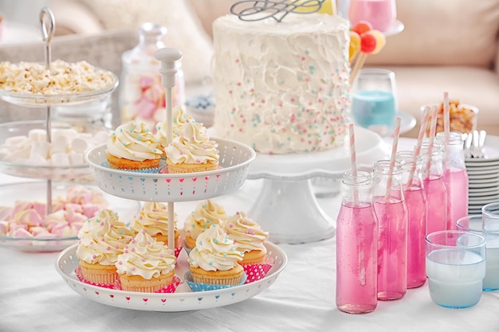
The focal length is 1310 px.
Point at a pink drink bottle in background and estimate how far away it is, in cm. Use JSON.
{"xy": [357, 246], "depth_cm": 161.9}
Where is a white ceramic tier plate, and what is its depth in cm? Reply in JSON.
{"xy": [172, 298], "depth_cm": 159.7}
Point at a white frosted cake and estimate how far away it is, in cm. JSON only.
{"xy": [283, 82], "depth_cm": 189.8}
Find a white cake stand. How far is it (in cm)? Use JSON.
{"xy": [296, 192], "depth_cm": 197.4}
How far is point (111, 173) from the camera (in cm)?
161.8
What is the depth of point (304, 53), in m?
1.89
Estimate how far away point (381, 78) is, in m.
2.38
